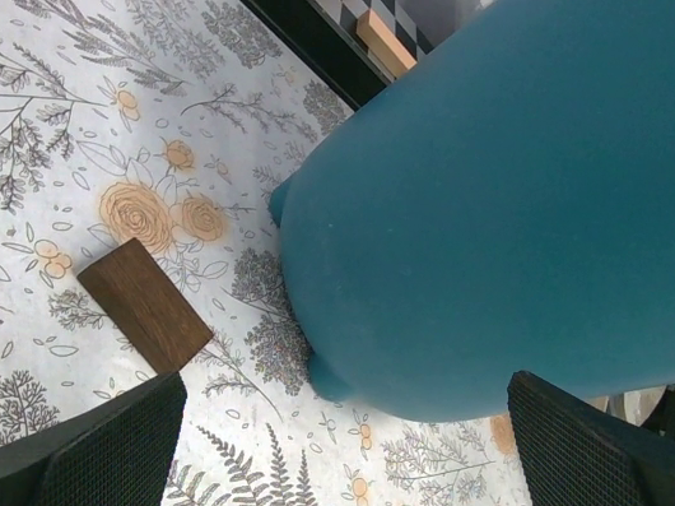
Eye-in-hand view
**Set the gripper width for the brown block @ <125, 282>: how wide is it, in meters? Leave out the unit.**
0.030

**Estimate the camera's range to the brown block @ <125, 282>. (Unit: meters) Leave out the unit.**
0.242

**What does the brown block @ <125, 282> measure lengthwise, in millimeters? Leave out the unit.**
58

